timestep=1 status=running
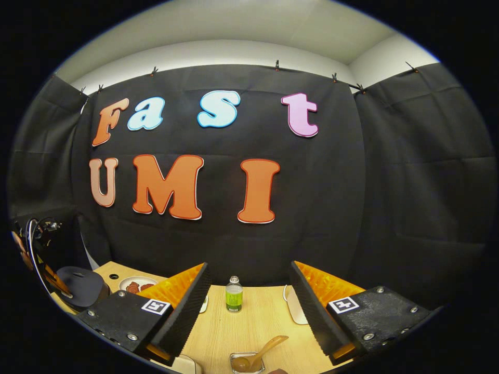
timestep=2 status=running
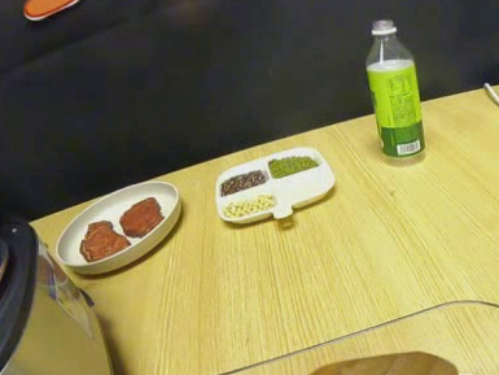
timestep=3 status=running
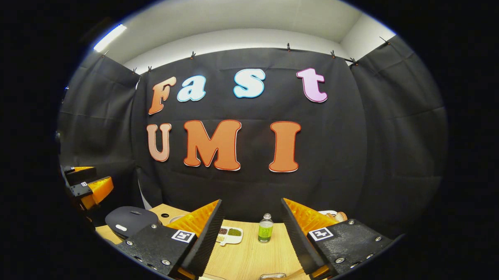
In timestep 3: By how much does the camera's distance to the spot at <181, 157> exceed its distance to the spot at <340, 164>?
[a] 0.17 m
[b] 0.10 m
[b]
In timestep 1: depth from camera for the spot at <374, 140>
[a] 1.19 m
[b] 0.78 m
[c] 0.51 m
[b]
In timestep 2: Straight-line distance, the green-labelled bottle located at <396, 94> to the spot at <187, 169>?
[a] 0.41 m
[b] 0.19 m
[a]
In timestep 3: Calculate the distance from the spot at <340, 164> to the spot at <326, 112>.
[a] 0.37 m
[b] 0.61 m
[a]
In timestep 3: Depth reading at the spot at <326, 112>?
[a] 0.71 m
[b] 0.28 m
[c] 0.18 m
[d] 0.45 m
[a]
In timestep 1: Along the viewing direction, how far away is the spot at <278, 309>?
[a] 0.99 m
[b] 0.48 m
[b]
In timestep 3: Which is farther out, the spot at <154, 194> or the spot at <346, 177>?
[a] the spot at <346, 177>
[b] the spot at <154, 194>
[b]
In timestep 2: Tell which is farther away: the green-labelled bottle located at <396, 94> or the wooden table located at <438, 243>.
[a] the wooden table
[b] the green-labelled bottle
[b]
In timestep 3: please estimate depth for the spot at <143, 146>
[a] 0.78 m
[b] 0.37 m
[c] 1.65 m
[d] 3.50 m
[a]
